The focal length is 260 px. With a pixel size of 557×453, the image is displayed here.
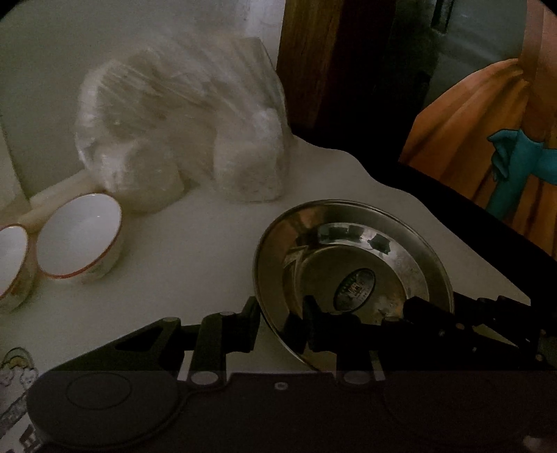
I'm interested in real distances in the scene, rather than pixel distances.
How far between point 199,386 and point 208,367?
0.010m

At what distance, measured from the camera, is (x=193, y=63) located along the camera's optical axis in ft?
0.505

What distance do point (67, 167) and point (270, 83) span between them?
9.09 inches

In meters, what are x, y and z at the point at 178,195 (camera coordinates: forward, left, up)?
(0.234, 0.098, 0.042)

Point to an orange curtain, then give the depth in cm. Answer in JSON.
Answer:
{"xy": [470, 139], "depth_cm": 39.7}

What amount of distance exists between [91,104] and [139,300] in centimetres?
15.3

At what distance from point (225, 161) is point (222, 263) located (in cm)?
8.2

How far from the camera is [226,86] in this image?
17.1 centimetres

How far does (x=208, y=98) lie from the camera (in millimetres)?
178

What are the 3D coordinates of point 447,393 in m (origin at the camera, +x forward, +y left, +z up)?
(0.045, -0.040, -0.037)

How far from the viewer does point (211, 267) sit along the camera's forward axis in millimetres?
197

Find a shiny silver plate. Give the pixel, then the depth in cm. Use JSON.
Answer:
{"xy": [352, 244], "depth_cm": 21.6}

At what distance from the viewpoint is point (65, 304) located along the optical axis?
0.151 m

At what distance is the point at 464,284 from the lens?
21.6 cm

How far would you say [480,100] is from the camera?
13.14 inches

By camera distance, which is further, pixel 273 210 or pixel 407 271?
pixel 273 210

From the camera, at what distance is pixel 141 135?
6.94 inches

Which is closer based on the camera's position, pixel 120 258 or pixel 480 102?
pixel 120 258

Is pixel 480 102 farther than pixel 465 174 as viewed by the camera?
No
